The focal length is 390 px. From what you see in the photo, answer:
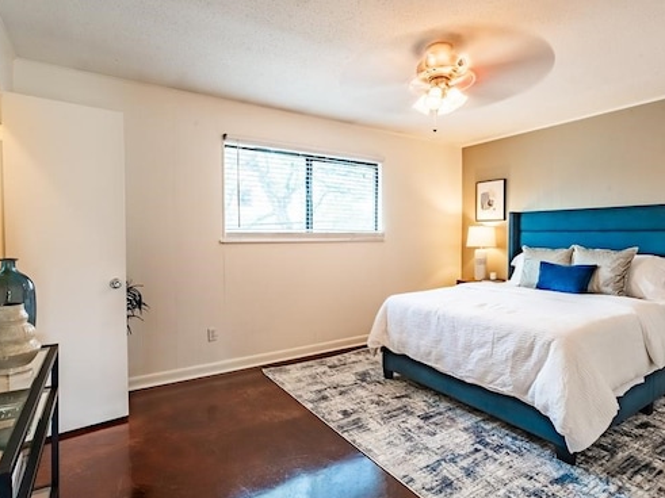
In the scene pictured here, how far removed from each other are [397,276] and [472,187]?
1588 millimetres

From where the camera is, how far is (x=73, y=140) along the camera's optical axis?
248 cm

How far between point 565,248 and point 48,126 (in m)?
4.46

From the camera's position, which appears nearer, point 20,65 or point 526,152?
point 20,65

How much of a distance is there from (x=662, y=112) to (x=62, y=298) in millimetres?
4855

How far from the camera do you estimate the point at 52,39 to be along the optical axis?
247 centimetres

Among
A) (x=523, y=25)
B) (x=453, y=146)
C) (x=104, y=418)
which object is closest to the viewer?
(x=523, y=25)

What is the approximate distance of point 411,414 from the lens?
268cm

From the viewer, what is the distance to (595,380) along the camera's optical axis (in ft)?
6.72

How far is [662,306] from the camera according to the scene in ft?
9.24

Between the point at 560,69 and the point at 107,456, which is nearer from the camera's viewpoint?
the point at 107,456

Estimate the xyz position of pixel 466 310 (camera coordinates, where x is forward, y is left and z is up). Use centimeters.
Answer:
(273, -94, -43)

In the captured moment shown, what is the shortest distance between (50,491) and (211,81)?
2.77 metres

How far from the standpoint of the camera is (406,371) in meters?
3.11

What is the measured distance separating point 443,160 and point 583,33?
2743mm

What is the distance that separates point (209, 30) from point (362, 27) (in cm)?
91

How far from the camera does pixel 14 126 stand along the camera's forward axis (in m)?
2.32

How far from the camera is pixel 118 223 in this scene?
8.61 ft

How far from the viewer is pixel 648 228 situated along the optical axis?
342 centimetres

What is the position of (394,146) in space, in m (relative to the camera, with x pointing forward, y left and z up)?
(4.60, -0.74, 1.21)

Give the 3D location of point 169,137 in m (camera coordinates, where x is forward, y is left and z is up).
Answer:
(3.26, 1.34, 0.92)

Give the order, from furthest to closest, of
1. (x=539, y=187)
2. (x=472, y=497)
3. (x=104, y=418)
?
1. (x=539, y=187)
2. (x=104, y=418)
3. (x=472, y=497)
